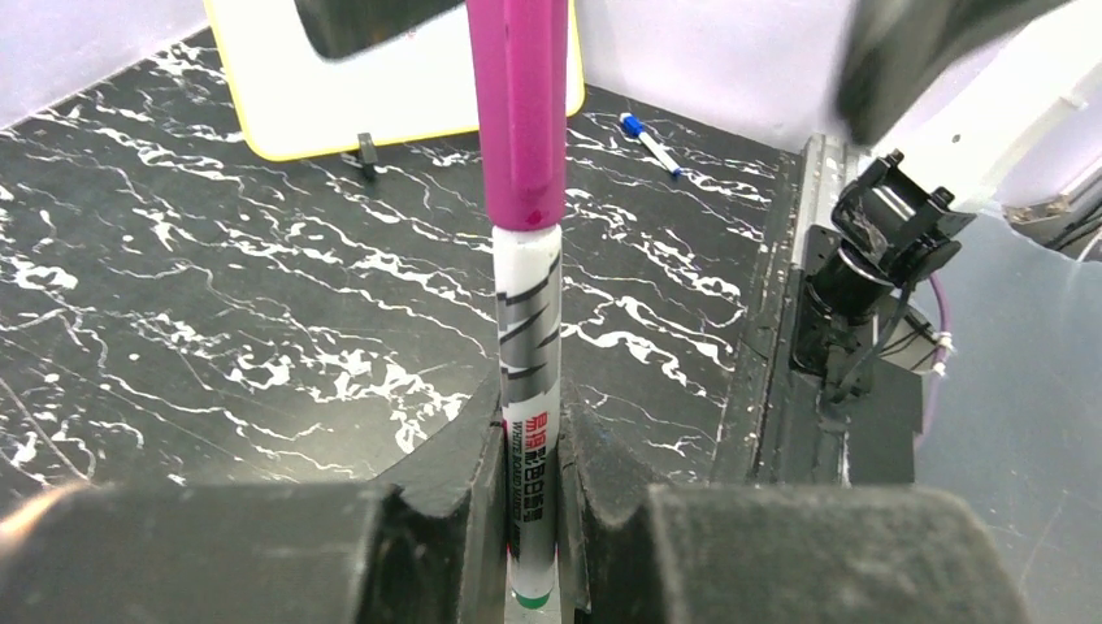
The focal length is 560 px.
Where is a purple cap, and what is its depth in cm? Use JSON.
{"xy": [517, 26], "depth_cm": 6.1}
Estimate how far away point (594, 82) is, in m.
0.766
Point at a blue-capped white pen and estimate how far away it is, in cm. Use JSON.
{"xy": [633, 126], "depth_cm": 65.5}
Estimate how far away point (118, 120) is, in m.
0.551
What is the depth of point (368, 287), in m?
0.467
